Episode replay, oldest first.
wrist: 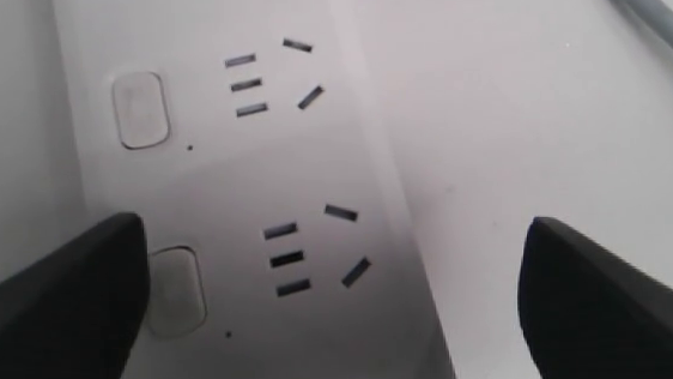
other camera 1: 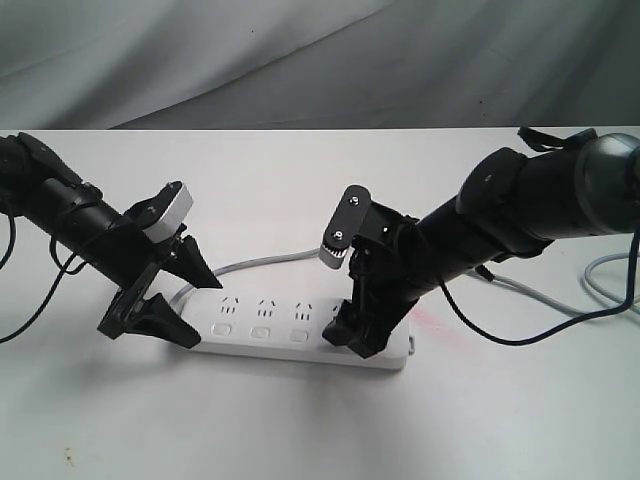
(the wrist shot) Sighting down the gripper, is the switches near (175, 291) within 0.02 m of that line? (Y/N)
N

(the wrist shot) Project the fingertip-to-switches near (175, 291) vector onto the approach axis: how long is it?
0.011 m

